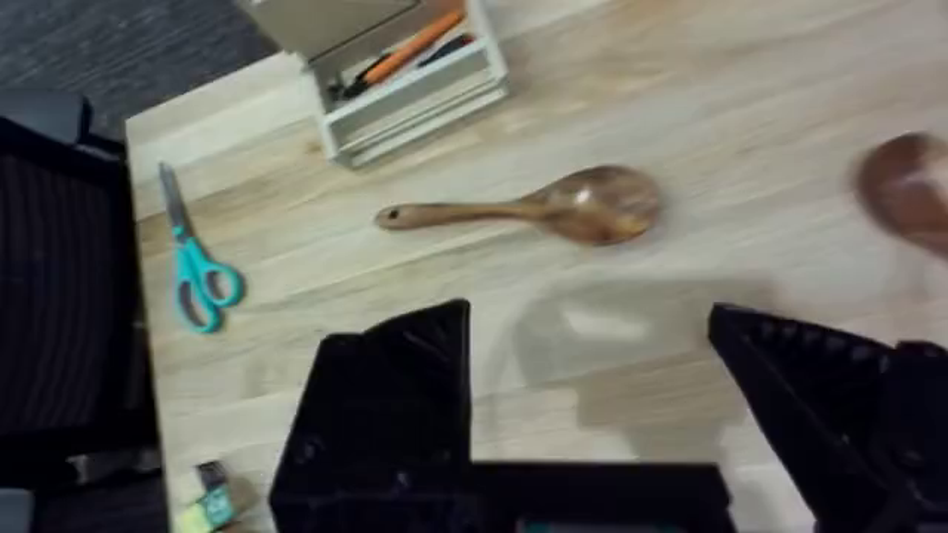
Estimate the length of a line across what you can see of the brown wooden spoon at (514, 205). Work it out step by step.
Physical size ~ 23.5 cm
Edges: (399, 205), (658, 205)
Size in pixels = 658 - 399 = 259 px
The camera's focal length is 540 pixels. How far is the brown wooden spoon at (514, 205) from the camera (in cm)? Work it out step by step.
Depth = focal length * physical size / size in pixels = 540 * 23.5 / 259 = 49.0 cm
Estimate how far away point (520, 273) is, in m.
0.484
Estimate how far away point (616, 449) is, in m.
0.442
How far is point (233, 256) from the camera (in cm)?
58.5
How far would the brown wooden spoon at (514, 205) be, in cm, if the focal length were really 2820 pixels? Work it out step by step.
Depth = focal length * physical size / size in pixels = 2820 * 23.5 / 259 = 255.9 cm
